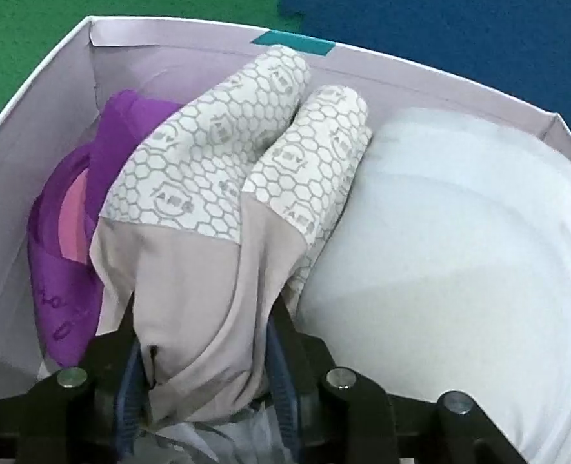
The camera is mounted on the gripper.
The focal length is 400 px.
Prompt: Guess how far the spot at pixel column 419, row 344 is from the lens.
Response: I'd say 10.1 centimetres.

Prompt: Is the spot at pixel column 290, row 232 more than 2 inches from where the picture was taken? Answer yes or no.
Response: Yes

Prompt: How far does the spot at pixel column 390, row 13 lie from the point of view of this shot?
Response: Maybe 32.6 centimetres.

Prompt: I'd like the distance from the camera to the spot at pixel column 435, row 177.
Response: Close to 12.5 centimetres.

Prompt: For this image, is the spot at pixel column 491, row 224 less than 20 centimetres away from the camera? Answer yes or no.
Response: Yes

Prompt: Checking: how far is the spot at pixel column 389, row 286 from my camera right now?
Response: About 11.1 centimetres from the camera.

